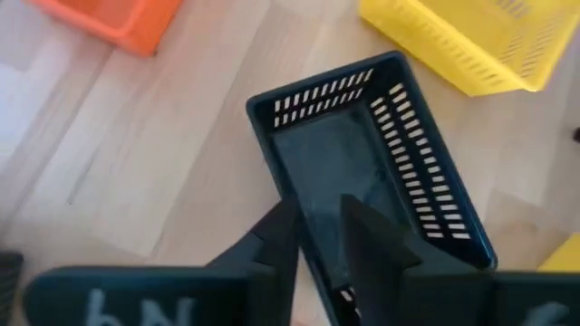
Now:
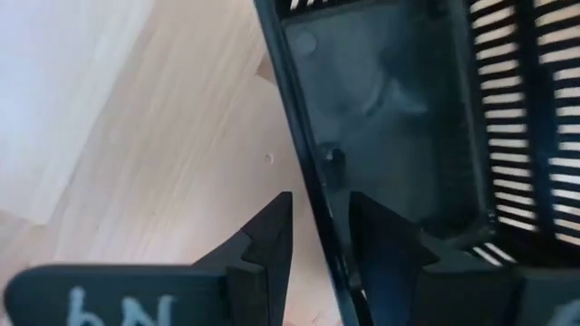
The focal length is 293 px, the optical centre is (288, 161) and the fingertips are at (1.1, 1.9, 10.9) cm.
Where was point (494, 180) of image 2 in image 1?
[419, 216]
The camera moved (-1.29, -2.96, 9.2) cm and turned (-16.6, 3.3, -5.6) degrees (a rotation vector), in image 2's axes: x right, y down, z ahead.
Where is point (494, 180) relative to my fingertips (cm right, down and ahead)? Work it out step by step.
In image 1: (419, 216)
Lens distortion: small
With the camera's turn undone = (419, 216) rotated by (16.6, -3.3, 5.6) degrees = (395, 141)
Parallax in x = 395 - 494 = -99 px
Pixels from centre = 395 - 288 = 107 px
Depth = (focal length * move right - pixels from centre * move ahead) / parallax = (293 * (-1.29) - 107 * 9.2) / (-99) = (-377.97 - 984.4) / (-99) = -1362.37 / (-99) = 13.8 cm
Right of the camera ~ 9.9 cm
Down from the camera ~ 0.9 cm
From the fingertips = (right, down, depth) - fingertips = (9.9, 0.9, 13.8) - (1.1, 1.9, 10.9) = (8.8, -1.0, 2.9) cm
Between the fingers? no
